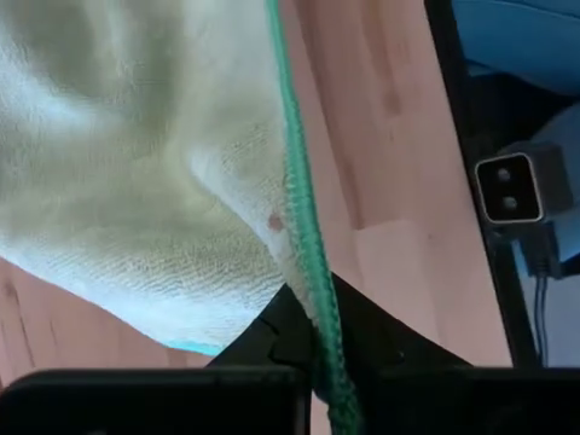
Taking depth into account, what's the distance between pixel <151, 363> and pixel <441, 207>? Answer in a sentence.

As the crow flies, pixel <151, 363> to pixel <441, 207> is 8.5 in.

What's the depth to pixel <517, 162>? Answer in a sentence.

Looking through the camera, pixel <517, 162> is about 9.5 in away.

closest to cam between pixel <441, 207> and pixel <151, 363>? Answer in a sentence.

Comparing how far pixel <441, 207> and pixel <151, 363> are from the camera, the nearer is pixel <151, 363>.

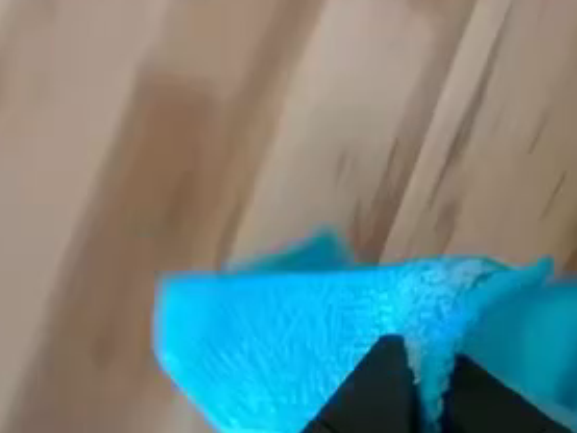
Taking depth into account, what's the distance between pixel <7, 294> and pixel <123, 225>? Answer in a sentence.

As the crow flies, pixel <7, 294> to pixel <123, 225> is 1.5 in.

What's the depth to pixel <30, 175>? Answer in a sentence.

Looking through the camera, pixel <30, 175> is about 8.2 in away.

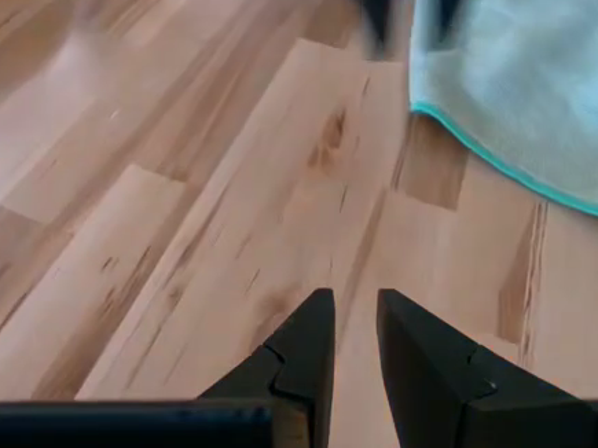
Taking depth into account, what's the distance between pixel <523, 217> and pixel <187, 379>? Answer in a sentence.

As the crow flies, pixel <523, 217> to pixel <187, 379> is 7.8 in.

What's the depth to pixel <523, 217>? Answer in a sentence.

Looking through the camera, pixel <523, 217> is about 9.7 in away.

